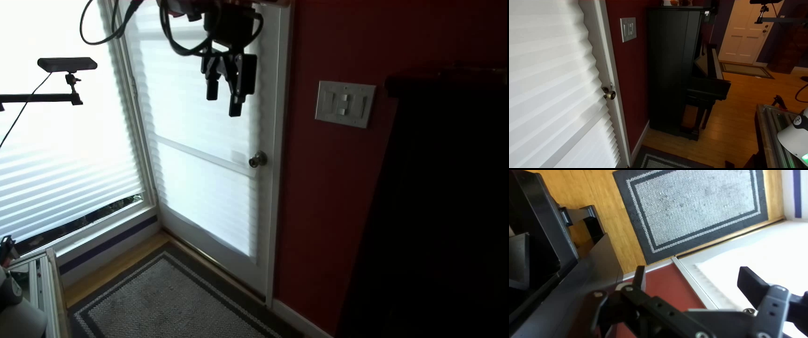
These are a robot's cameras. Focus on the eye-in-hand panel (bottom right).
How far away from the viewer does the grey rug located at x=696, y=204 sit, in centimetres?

141.5 centimetres.

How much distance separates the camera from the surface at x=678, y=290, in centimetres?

105.4 centimetres.

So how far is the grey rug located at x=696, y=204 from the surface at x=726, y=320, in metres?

1.424 metres.

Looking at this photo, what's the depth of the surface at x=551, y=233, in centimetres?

57.9 centimetres.

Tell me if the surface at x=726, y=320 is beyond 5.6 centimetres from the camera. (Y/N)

Y.

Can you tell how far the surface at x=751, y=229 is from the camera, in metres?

1.562 metres.

